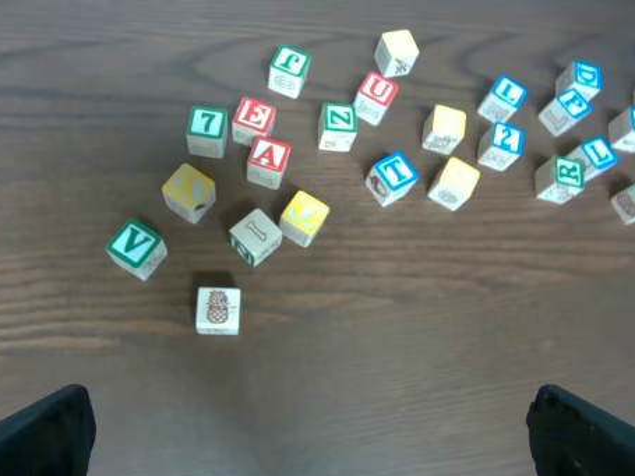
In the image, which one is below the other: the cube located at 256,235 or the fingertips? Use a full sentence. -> In the image, the fingertips are below the cube located at 256,235.
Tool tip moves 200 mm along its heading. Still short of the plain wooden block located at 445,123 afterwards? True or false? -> true
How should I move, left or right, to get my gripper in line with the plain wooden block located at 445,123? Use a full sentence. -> In this image, the plain wooden block located at 445,123 sits on the gripper's right.
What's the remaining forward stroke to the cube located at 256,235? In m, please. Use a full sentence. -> The remaining forward travel before the fingers are even with the cube located at 256,235 is 0.249 m.
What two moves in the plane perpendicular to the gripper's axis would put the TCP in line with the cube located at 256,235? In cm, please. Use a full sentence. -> In the gripper frame, pointing the fingers straight at the cube located at 256,235 calls for a shift of 4.0 cm to the left and 7.0 cm down.
